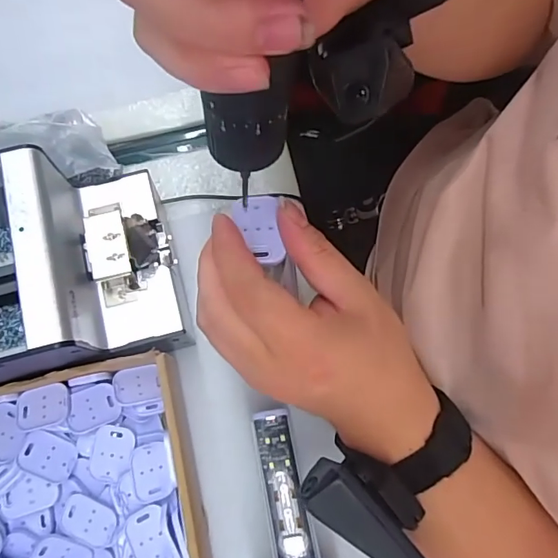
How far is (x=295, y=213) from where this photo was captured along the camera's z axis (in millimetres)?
247

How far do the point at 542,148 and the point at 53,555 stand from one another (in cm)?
39.7

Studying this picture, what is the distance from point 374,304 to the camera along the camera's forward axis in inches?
9.89

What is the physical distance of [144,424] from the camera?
353 millimetres

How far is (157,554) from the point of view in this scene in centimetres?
33.1

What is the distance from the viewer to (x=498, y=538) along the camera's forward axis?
0.955ft

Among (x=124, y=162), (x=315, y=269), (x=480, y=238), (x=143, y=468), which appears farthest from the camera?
(x=124, y=162)

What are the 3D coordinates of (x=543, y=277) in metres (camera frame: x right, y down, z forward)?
(0.135, -0.001, 0.264)

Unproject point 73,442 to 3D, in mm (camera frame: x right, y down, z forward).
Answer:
(-153, 121, 344)

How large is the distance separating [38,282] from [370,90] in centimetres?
19.6

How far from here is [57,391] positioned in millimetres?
334

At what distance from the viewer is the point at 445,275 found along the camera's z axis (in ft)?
1.078

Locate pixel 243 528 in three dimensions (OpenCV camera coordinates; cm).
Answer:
(-3.0, 19.6, 38.2)

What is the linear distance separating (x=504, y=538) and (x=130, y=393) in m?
0.252

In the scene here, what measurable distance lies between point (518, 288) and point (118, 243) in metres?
0.239

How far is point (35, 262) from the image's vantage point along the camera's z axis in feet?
0.836

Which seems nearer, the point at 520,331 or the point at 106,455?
the point at 520,331

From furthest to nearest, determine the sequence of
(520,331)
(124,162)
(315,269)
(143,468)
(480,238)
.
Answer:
1. (124,162)
2. (143,468)
3. (480,238)
4. (520,331)
5. (315,269)

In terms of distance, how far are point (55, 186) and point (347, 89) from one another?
230 millimetres

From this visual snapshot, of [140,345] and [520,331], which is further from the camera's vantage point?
[140,345]

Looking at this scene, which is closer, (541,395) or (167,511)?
(541,395)

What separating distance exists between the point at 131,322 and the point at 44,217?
0.300ft

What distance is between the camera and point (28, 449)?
0.329 m
